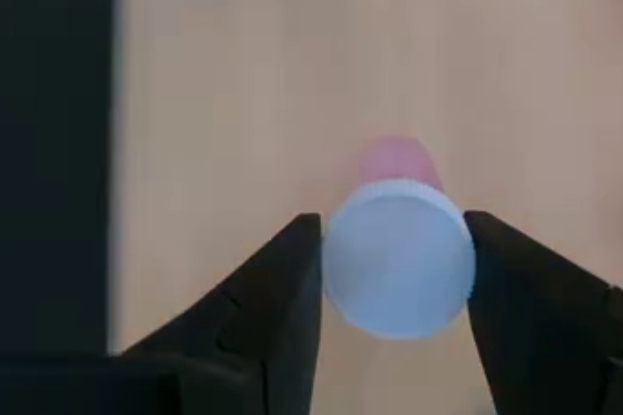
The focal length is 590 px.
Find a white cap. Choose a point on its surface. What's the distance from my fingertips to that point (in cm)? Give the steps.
Where the fingertips would meet: pixel (389, 235), depth ≈ 10.9 cm
White cap: pixel (396, 248), depth ≈ 10.1 cm
Forward = object depth - fingertip depth = 10.1 - 10.9 = -0.8 cm
Right of the fingertips ≈ 0.0 cm
Down from the fingertips ≈ 0.1 cm
Distance = √(forward² + right² + down²) = √((-0.8)² + 0.0² + 0.1²) = 0.8 cm
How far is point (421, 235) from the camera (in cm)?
10.0
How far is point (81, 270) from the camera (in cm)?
17.1
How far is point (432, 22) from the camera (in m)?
0.197
